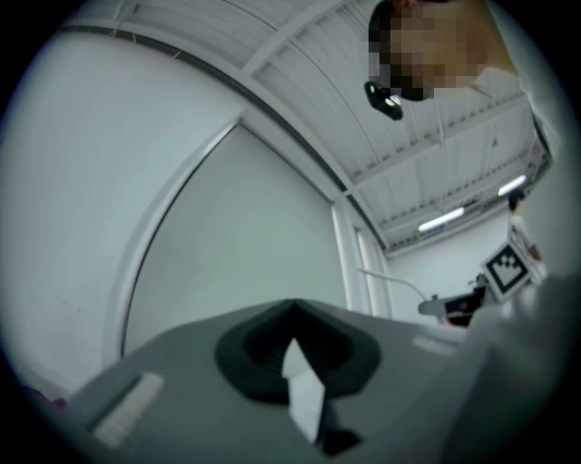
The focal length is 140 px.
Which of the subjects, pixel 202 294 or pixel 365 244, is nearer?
pixel 202 294

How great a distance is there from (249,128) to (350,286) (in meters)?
1.80

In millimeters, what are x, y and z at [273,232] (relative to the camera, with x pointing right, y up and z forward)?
(-109, -2, 829)

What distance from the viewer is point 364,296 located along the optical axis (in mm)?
1210

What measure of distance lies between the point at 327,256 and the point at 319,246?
0.13 metres

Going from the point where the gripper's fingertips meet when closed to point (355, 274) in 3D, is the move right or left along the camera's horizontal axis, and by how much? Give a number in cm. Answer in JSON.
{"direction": "right", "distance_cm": 63.6}

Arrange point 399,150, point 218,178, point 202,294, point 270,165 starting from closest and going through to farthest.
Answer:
1. point 202,294
2. point 218,178
3. point 270,165
4. point 399,150

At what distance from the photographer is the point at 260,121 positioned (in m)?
1.03

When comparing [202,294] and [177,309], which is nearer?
[177,309]

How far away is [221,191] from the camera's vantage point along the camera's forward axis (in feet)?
2.15

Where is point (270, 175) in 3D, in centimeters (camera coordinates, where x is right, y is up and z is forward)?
(-16.5, 45.8, 104.7)

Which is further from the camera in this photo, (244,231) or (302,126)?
(302,126)

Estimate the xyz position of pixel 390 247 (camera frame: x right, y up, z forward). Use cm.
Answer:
(313.8, -50.1, 376.6)

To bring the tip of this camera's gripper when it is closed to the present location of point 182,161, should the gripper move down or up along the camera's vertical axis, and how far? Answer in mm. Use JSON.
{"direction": "up", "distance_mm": 306}

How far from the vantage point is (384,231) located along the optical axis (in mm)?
2855

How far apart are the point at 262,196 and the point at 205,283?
626 millimetres

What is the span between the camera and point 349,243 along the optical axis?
4.809 feet

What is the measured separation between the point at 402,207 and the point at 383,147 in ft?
5.33

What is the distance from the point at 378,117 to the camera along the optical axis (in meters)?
1.13

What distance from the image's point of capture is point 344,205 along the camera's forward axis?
181.2cm

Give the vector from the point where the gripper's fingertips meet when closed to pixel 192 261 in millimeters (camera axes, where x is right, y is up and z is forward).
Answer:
(-379, -58, 335)

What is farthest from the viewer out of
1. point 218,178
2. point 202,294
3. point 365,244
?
point 365,244

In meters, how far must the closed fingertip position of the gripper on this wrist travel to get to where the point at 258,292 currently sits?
0.56

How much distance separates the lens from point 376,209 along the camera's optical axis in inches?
98.64

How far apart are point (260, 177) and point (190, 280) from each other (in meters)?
0.80

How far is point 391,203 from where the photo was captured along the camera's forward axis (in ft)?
7.62

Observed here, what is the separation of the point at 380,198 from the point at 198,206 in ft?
8.90
